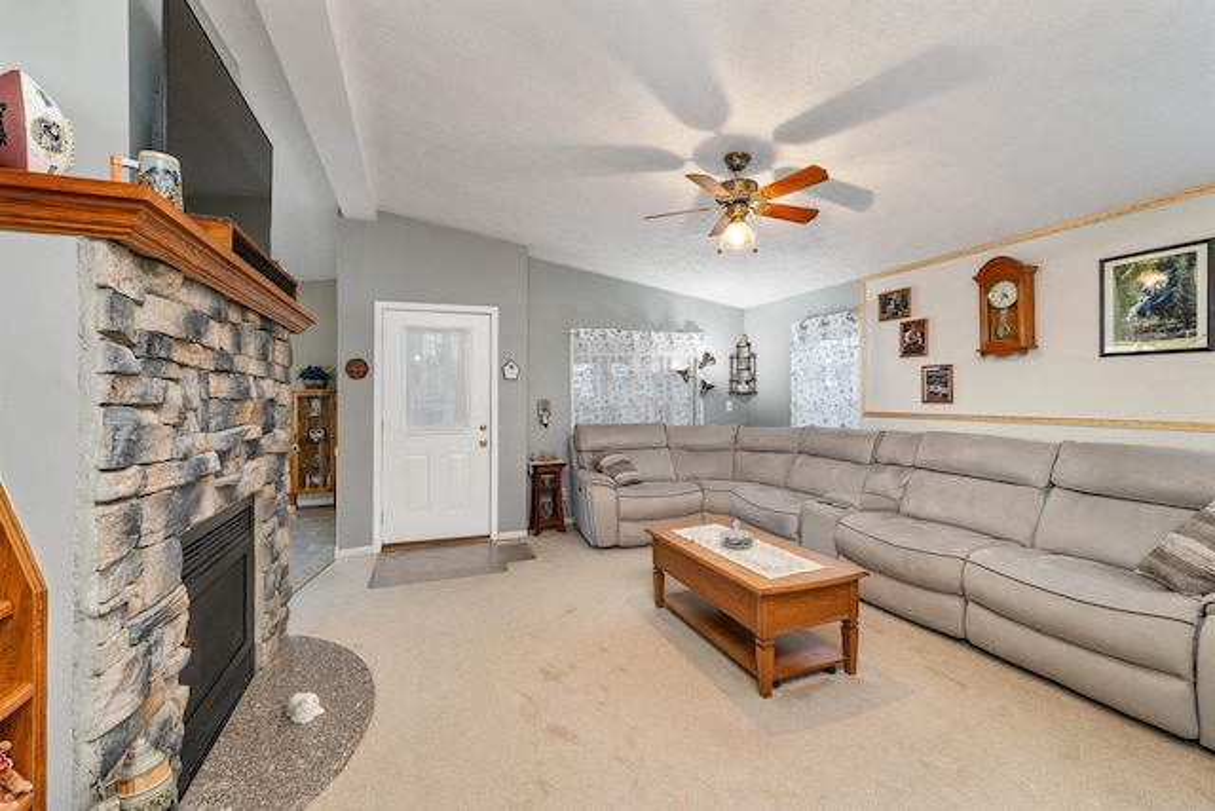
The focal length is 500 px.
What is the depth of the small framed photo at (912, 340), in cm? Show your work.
Edges: (913, 319), (913, 357)
Real size ≈ 30.1 cm
Size in the image = 357 − 319 = 38 px
Distance = focal length × real size ÷ size in the image = 500 × 30.1 ÷ 38 = 396.1 cm
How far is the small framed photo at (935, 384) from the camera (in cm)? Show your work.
Edges: (937, 364), (937, 404)
Real size ≈ 30.3 cm
Size in the image = 404 − 364 = 40 px
Distance = focal length × real size ÷ size in the image = 500 × 30.3 ÷ 40 = 378.8 cm
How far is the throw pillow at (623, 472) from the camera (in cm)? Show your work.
Edges: (604, 456), (637, 484)
Real size ≈ 38.8 cm
Size in the image = √((637 − 604)² + (484 − 456)²) = 43 px
Distance = focal length × real size ÷ size in the image = 500 × 38.8 ÷ 43 = 451.2 cm
